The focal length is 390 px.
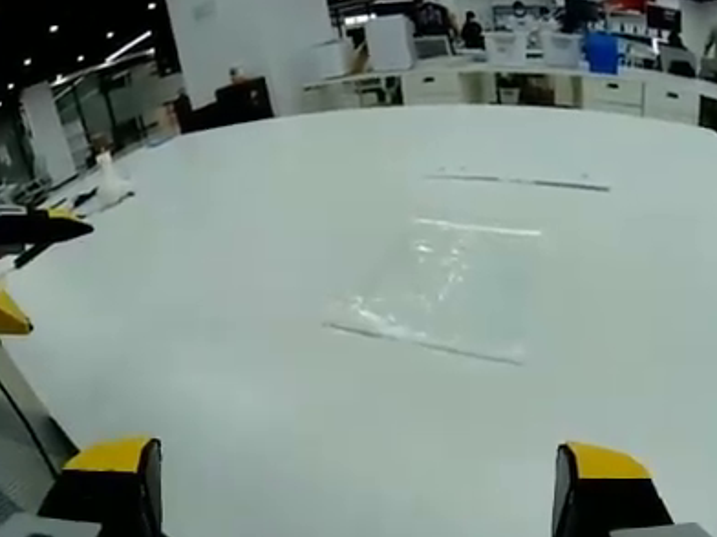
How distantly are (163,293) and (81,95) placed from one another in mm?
5653

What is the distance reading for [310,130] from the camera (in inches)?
41.73

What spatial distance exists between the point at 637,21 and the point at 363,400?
733.8 cm

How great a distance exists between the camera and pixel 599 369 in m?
0.242

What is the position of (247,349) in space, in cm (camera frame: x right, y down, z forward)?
(-9.8, 7.3, 32.8)

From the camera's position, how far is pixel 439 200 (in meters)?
0.523

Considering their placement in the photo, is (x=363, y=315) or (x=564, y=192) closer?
(x=363, y=315)

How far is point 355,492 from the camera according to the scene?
0.205 m

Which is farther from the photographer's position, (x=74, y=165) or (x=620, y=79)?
(x=74, y=165)

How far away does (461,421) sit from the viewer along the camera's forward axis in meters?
0.237

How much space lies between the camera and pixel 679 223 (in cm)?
37.5

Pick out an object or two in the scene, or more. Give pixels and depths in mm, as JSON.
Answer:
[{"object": "bag", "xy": [441, 282], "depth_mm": 368}]

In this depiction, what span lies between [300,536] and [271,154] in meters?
0.858

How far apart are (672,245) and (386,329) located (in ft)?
1.158

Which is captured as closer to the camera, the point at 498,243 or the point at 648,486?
the point at 648,486

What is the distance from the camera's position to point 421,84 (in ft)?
6.810

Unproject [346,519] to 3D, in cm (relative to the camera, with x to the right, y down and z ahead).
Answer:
(-0.7, 14.6, 19.0)

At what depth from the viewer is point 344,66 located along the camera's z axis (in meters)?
2.329
